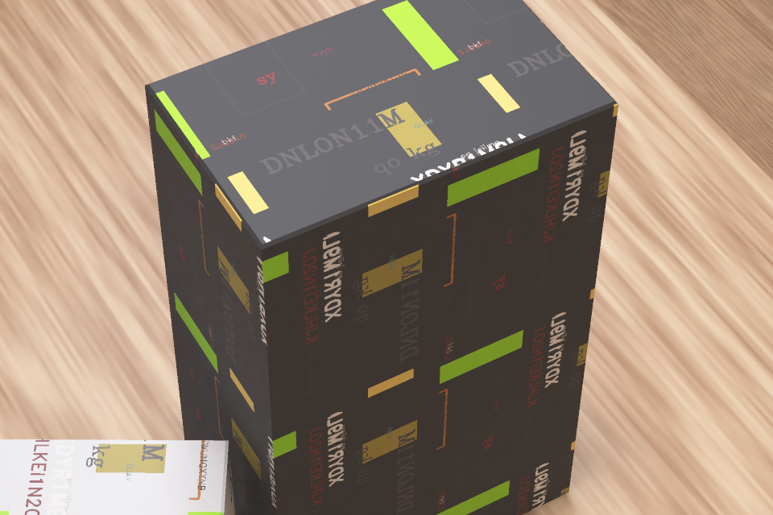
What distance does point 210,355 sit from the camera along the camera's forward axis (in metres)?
0.537

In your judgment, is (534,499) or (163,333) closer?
(534,499)

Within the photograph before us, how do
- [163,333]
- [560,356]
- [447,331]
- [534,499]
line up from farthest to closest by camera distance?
[163,333] > [534,499] > [560,356] > [447,331]

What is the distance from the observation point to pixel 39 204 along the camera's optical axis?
69.3 centimetres

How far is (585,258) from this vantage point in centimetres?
53.1

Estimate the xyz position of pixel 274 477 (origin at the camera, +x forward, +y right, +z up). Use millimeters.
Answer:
(525, -29, -57)

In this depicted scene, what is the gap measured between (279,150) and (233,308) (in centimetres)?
4.4

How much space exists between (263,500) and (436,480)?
5.3 cm

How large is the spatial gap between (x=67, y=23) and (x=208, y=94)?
278 millimetres

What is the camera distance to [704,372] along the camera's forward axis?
646 millimetres

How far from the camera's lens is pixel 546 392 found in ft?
1.858

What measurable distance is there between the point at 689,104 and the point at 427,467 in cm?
22.5

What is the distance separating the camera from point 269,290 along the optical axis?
47.1 cm

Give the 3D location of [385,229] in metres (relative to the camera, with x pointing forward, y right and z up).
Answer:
(0.478, 0.000, 0.007)

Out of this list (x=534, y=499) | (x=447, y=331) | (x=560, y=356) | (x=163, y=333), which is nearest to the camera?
(x=447, y=331)

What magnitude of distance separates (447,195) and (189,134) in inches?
2.49

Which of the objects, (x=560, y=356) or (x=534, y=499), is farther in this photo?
(x=534, y=499)

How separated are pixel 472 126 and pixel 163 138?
77 mm

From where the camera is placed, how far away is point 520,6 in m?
0.515

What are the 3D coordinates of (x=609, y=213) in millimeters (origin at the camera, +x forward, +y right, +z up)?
(692, 76, 15)

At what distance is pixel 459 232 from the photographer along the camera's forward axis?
494mm

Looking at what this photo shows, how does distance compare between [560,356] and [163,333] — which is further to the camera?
[163,333]

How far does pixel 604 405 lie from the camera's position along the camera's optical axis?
637 millimetres
